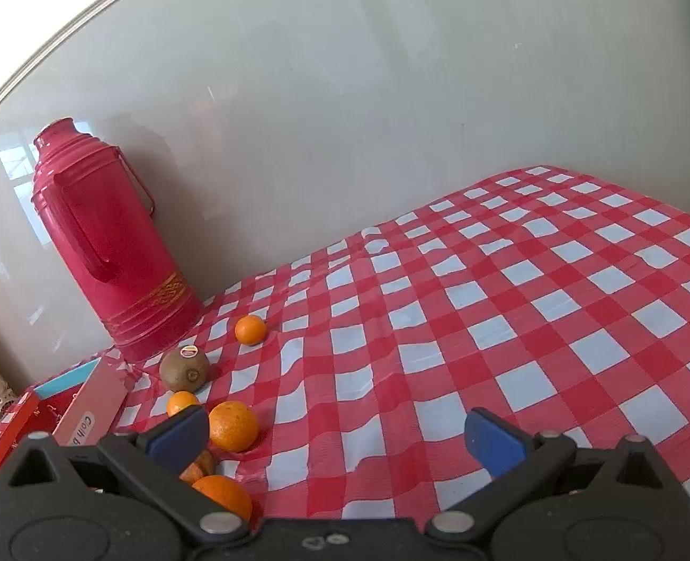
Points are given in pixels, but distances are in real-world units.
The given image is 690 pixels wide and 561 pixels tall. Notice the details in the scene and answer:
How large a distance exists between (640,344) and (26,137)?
2.940 ft

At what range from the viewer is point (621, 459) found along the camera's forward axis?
65 mm

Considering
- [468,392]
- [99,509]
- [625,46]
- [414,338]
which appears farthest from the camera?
[625,46]

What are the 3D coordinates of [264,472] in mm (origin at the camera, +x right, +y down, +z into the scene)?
(-56, 131, 245)

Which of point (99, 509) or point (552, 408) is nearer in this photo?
point (99, 509)

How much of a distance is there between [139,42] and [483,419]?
0.682 metres

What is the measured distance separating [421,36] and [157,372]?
0.616 meters

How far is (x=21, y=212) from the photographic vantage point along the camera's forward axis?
568 millimetres

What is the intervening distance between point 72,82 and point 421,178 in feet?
2.045

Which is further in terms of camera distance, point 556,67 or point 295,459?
point 556,67

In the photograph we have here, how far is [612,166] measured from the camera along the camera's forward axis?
1.965 ft

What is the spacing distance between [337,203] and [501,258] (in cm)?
30.8

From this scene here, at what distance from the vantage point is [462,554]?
0.152 ft

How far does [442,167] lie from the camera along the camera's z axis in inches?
23.66

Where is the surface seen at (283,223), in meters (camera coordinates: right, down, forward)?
(-0.098, -0.092, 0.621)

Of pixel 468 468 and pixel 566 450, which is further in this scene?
pixel 468 468

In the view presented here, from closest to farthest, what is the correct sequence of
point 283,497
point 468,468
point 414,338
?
point 468,468 < point 283,497 < point 414,338

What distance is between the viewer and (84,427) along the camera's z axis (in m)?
0.340

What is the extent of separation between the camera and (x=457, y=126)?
0.575 m

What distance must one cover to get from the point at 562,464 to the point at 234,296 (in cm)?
55.4

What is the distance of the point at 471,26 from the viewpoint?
1.678ft

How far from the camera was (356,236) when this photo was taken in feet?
1.962

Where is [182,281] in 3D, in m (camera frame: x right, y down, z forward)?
(-0.243, -0.002, 0.559)
